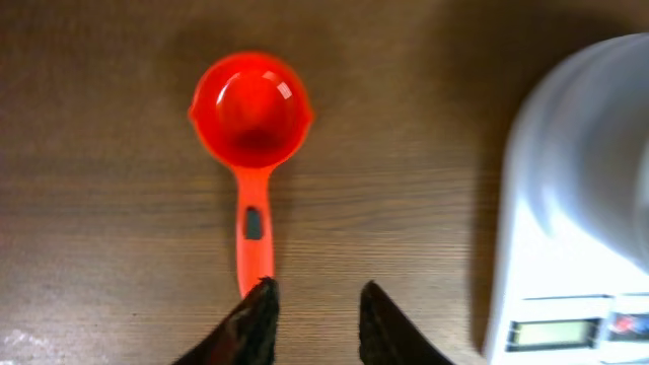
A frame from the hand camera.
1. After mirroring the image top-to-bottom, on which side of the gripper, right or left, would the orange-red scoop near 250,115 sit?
left
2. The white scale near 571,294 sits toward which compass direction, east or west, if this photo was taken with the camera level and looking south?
west
